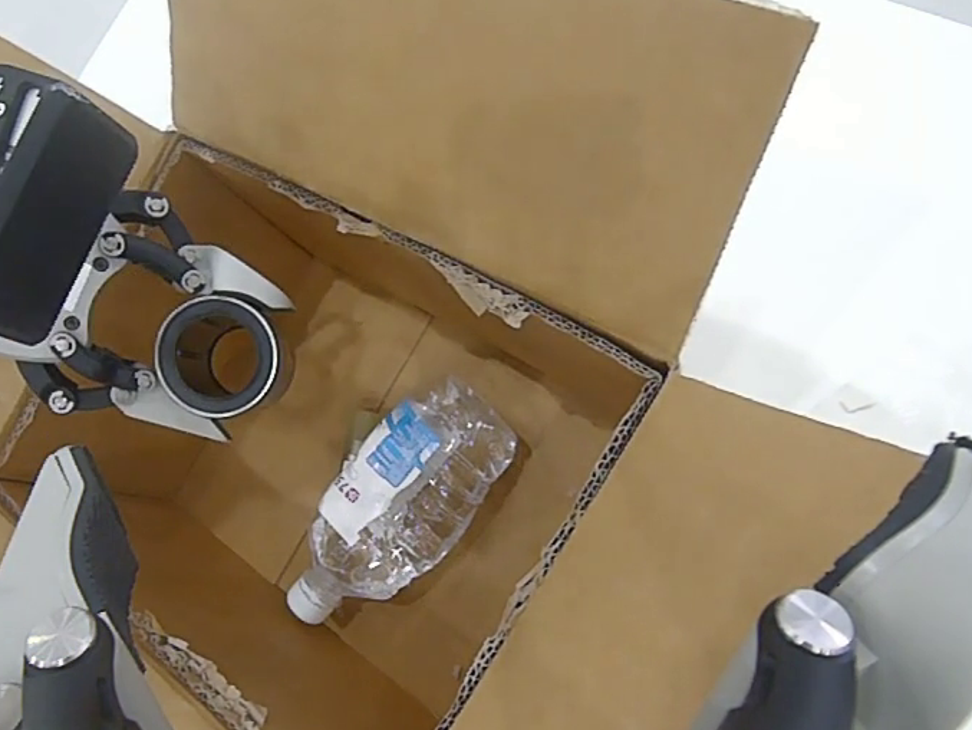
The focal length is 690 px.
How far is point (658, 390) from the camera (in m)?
0.270
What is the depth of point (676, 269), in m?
0.250
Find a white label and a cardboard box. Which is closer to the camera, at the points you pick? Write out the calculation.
White label: at (404, 444), depth ≈ 42.0 cm
Cardboard box: at (487, 164), depth ≈ 28.0 cm
Compare the depths: 28.0 < 42.0
Answer: cardboard box
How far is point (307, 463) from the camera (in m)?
0.499
